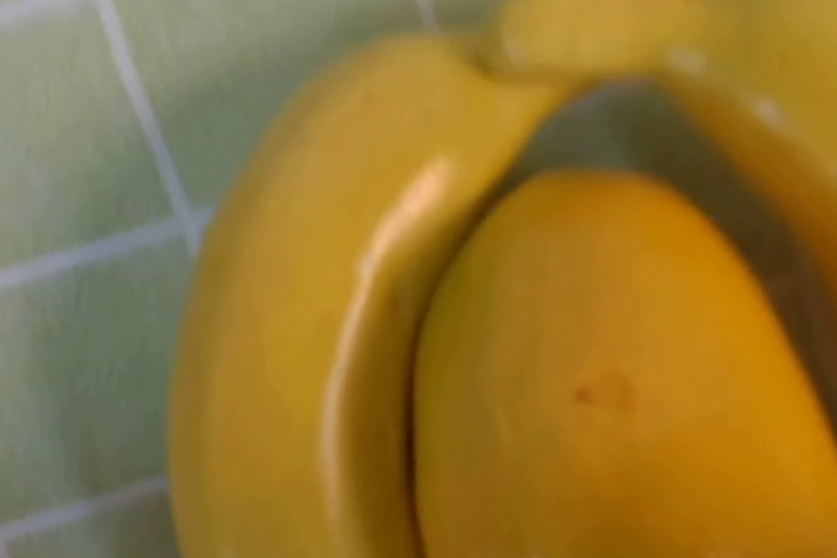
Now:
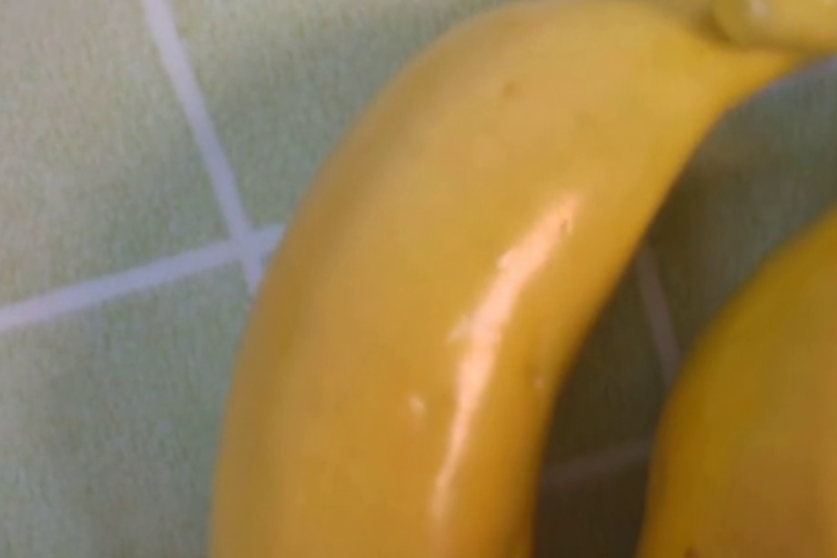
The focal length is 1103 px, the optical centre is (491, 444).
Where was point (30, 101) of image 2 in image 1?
[19, 114]
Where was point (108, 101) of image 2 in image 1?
[80, 114]
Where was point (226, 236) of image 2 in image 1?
[171, 215]
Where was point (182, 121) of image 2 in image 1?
[137, 129]
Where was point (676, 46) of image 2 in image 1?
[487, 59]
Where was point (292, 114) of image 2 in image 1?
[221, 123]
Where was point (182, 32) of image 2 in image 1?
[137, 62]
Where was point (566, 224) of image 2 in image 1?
[415, 179]
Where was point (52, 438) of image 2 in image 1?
[33, 375]
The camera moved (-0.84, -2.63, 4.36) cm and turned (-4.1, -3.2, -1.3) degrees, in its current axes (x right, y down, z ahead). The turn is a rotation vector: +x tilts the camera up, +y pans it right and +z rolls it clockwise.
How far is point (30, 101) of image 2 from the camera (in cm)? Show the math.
Same point in image 1: (19, 114)
Lens distortion: small
With the camera's turn undone = (19, 114) rotated by (4.1, 3.2, 1.3) degrees = (88, 24)
Shift in y = 24 - 101 = -77 px
Pixels from centre = 24 - 444 = -420 px
Depth = (focal length × move down - pixels from centre × move ahead) / shift = (1103 × (-2.63) - (-420) × 4.36) / (-77) = (-2900.89 - (-1831.2)) / (-77) = -1069.69 / (-77) = 13.9 cm
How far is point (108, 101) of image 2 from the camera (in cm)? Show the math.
Same point in image 1: (80, 114)
Lens distortion: small
With the camera's turn undone = (80, 114) rotated by (4.1, 3.2, 1.3) degrees = (148, 24)
Shift in y = 24 - 101 = -77 px
Pixels from centre = 24 - 444 = -420 px
Depth = (focal length × move down - pixels from centre × move ahead) / shift = (1103 × (-2.63) - (-420) × 4.36) / (-77) = (-2900.89 - (-1831.2)) / (-77) = -1069.69 / (-77) = 13.9 cm
